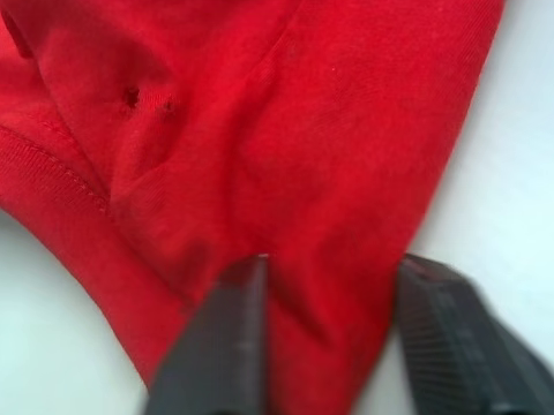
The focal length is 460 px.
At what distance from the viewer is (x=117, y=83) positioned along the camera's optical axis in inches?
4.55

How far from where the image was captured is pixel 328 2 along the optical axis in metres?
0.12

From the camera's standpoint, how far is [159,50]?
0.11 m

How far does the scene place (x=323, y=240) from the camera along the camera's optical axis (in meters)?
0.09

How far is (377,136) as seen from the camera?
97 mm

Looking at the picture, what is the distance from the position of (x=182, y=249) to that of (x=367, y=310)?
0.04m

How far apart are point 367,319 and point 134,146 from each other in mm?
64

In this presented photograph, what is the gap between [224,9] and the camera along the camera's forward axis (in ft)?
0.40

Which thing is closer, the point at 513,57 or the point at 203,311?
the point at 203,311

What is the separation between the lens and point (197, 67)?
0.12 metres

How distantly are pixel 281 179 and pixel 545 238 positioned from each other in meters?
0.06

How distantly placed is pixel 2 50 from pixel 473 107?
5.18 inches

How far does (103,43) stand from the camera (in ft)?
0.38

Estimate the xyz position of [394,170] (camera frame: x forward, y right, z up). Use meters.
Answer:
(0.093, 0.024, 0.008)

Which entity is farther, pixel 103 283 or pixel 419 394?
pixel 103 283

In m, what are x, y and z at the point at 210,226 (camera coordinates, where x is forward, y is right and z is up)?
(0.096, -0.014, -0.004)

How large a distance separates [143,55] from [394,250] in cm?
7.6

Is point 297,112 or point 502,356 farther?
point 297,112

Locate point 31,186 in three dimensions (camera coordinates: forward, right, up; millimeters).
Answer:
(113, -61, 5)

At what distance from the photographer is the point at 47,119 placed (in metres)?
0.12
